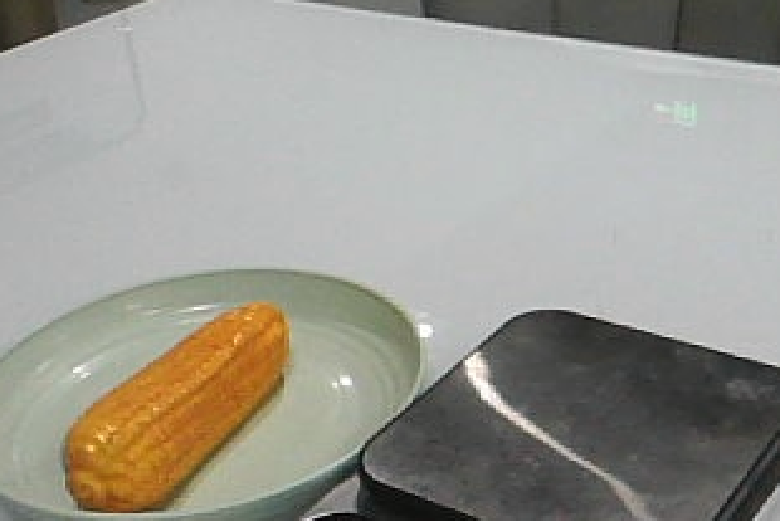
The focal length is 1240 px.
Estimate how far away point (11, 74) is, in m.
1.017
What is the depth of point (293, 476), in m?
0.510
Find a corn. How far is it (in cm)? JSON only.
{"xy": [152, 431], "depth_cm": 48.8}
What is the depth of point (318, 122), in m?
0.889
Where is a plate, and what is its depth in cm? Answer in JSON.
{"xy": [353, 376], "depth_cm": 57.5}
